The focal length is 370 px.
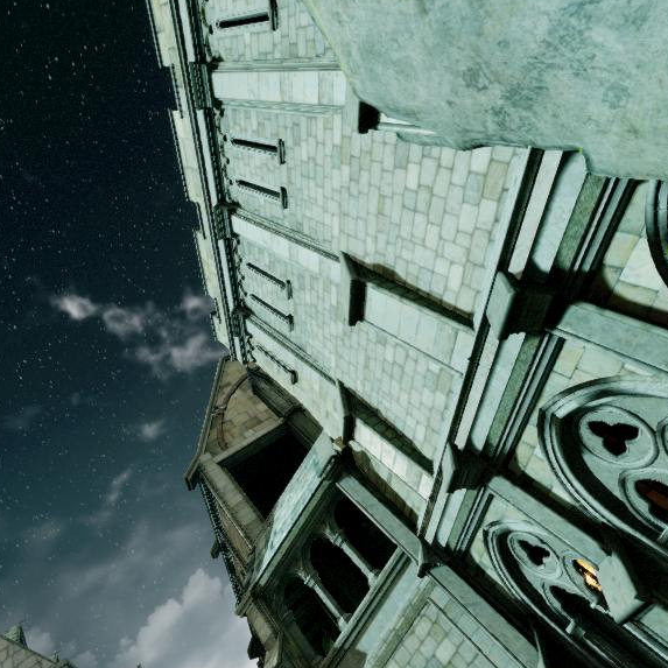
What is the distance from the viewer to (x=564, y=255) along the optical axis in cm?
426

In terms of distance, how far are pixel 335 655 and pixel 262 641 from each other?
2.12 metres

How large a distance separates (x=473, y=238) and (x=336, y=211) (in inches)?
120

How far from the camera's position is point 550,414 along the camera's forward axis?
5.39m

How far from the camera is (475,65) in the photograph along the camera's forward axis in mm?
3405

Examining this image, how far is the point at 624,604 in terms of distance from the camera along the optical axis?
4785 mm

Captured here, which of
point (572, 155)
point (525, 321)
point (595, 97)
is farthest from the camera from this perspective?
point (525, 321)

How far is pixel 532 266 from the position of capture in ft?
15.0

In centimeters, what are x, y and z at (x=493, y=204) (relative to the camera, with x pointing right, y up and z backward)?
(200, 162, -482)

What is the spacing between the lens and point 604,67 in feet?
9.40

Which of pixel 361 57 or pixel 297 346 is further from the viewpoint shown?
pixel 297 346

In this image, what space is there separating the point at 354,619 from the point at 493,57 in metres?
10.9

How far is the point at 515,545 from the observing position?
7155mm

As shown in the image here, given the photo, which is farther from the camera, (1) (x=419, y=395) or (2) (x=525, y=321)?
(1) (x=419, y=395)

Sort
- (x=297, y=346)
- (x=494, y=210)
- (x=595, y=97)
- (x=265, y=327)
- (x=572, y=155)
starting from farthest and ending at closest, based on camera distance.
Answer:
(x=265, y=327) → (x=297, y=346) → (x=494, y=210) → (x=572, y=155) → (x=595, y=97)

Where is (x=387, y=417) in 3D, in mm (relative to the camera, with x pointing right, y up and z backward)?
(1171, -1882, -8316)

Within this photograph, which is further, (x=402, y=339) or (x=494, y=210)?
(x=402, y=339)

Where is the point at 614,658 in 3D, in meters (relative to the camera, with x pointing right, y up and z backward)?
(4.76, -5.52, -6.38)

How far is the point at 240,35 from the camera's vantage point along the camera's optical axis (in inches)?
306

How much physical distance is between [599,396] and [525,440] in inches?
53.8

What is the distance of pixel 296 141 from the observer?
7650mm

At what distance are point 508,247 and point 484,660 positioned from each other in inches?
320

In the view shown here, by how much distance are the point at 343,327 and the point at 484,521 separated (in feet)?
15.8
